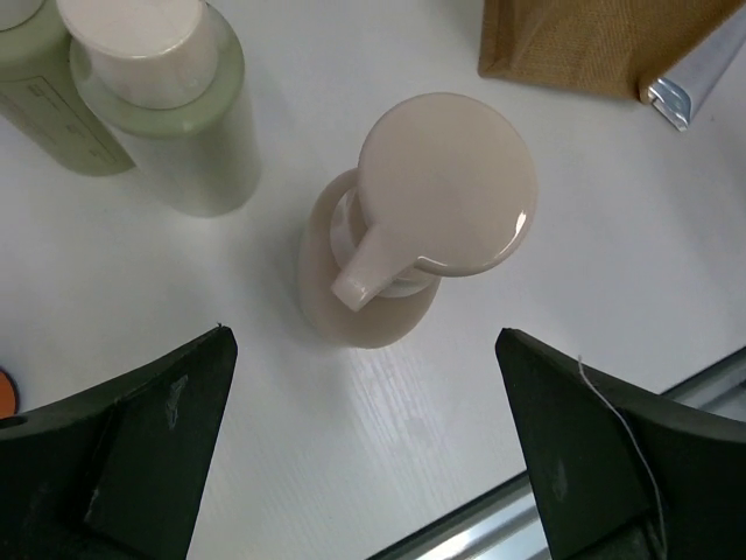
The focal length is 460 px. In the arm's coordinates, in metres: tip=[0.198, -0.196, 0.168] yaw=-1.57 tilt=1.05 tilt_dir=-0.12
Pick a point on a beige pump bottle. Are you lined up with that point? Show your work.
Beige pump bottle: pixel (408, 233)
Going straight down, the gripper lands at: (323, 352)
Gap right in the image ≈ 0.001 m
Gap up in the image ≈ 0.025 m
Image right, in the arm's axes = (cos(yaw), sin(yaw)) = (cos(-1.57), sin(-1.57)) = (0.001, -1.000)
Image up, in the arm's axes = (-sin(yaw), cos(yaw)) = (1.000, 0.001)
Move = gap right * image right + gap up * image up = 0.001 * (0.001, -1.000) + 0.025 * (1.000, 0.001) = (0.025, -0.001) m
Goal = tip + move = (0.198, -0.196) + (0.025, -0.001) = (0.223, -0.197) m
Length of the move = sqrt(0.025^2 + (-0.001)^2) = 0.025 m
Lined up (within 0.02 m)? 0.025 >= 0.02, so no
